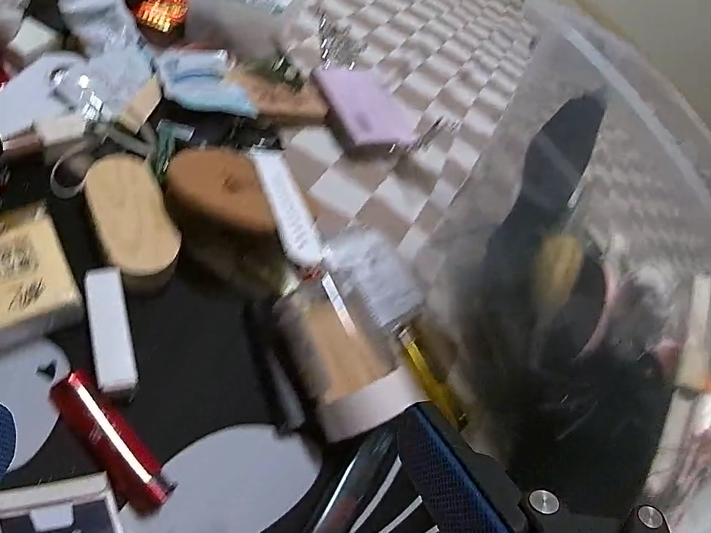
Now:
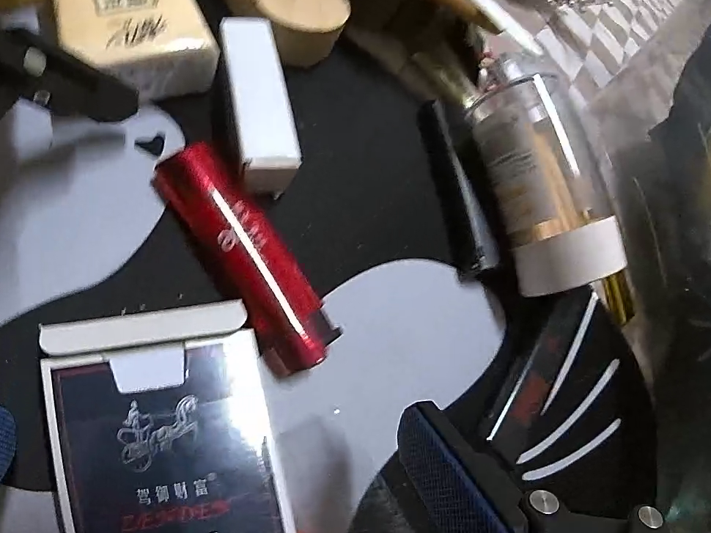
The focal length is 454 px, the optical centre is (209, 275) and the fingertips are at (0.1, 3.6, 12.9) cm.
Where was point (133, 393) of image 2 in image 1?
[44, 530]
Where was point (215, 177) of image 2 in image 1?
[86, 394]
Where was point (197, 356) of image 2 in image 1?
[80, 507]
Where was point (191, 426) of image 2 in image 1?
out of view
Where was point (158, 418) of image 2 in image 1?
out of view
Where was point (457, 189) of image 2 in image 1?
[269, 370]
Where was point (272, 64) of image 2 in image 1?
[119, 309]
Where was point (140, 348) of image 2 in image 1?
[47, 504]
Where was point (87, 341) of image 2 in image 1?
[17, 501]
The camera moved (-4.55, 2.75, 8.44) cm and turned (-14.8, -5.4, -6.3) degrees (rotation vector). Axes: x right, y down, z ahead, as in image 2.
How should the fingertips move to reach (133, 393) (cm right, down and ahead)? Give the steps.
In image 1: (44, 530)
Lens distortion: too large to triangulate
Depth by eye ≈ 11.2 cm
Right of the camera = (x - centre x) × depth / focal length = (133 - 209) × 11.2 / 454 = -1.9 cm
Down from the camera = (y - centre y) × depth / focal length = (393 - 275) × 11.2 / 454 = 2.9 cm
From the fingertips = (right, down, depth) - fingertips = (-1.9, 2.9, 11.2) - (0.1, 3.6, 12.9) = (-2.0, -0.7, -1.7) cm
Between the fingers? maybe
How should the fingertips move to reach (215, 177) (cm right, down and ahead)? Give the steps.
In image 1: (86, 394)
Lens distortion: too large to triangulate
Depth by eye ≈ 14.2 cm
Right of the camera = (x - centre x) × depth / focal length = (215 - 209) × 14.2 / 454 = 0.2 cm
Down from the camera = (y - centre y) × depth / focal length = (177 - 275) × 14.2 / 454 = -3.1 cm
From the fingertips = (right, down, depth) - fingertips = (0.2, -3.1, 14.2) - (0.1, 3.6, 12.9) = (0.1, -6.7, 1.3) cm
Between the fingers? no
